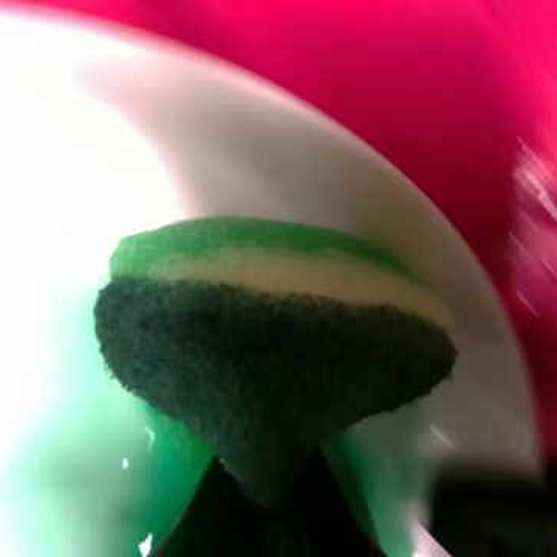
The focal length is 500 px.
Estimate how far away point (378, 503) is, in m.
0.118
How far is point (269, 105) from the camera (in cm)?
8.8
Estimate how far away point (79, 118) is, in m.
0.083
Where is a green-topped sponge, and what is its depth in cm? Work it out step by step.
Location: (274, 334)
Edges: (156, 230), (366, 415)
Size in the image = √((366 - 156)² + (415 - 230)²) = 280 px
Physical size ≈ 4.8 cm
Distance = focal length × physical size / size in the image = 500 × 4.8 / 280 = 8.6 cm
